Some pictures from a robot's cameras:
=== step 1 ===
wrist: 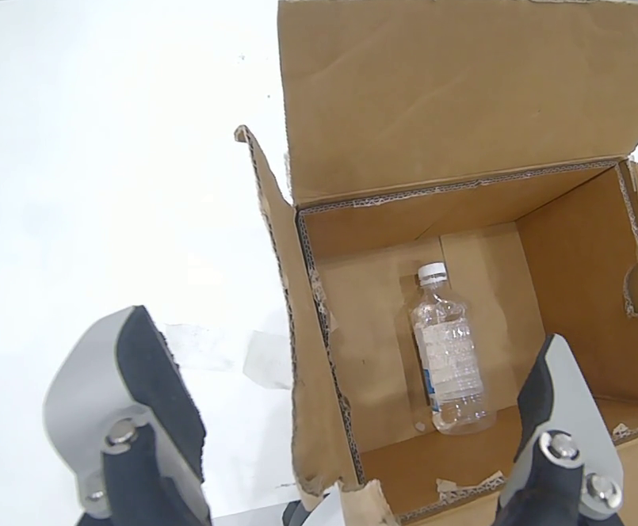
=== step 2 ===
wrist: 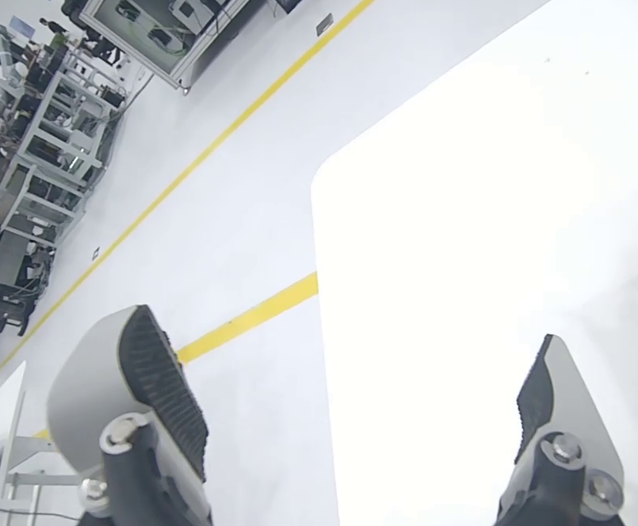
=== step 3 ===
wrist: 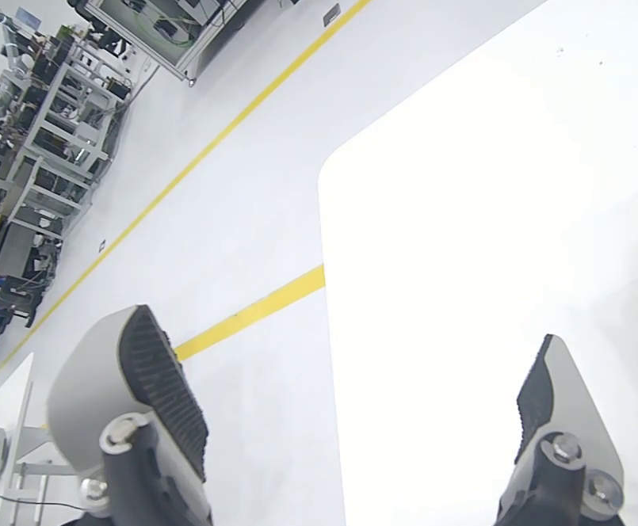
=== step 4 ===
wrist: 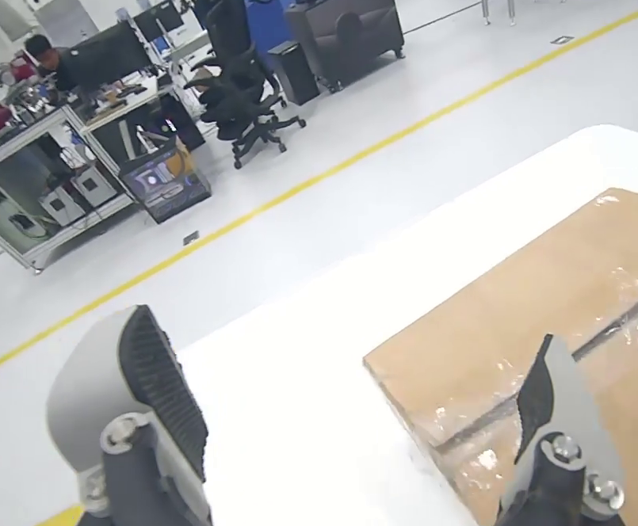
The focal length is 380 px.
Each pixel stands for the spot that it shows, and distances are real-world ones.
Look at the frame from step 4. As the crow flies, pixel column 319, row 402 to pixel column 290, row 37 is 449.4 centimetres.
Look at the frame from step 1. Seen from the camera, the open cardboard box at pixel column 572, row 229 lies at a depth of 38.9 centimetres.
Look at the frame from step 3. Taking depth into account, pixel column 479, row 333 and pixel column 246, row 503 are 130.0 centimetres apart.
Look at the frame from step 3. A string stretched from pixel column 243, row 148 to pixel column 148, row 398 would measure 244.1 centimetres.
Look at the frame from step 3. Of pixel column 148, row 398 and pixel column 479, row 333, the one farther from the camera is pixel column 479, row 333.
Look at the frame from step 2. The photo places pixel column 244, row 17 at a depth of 329.0 centimetres.
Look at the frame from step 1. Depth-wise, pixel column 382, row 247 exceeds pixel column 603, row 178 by 10.0 centimetres.
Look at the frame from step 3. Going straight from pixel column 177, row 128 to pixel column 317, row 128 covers 187.8 centimetres.
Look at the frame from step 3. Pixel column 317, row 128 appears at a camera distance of 192.5 centimetres.
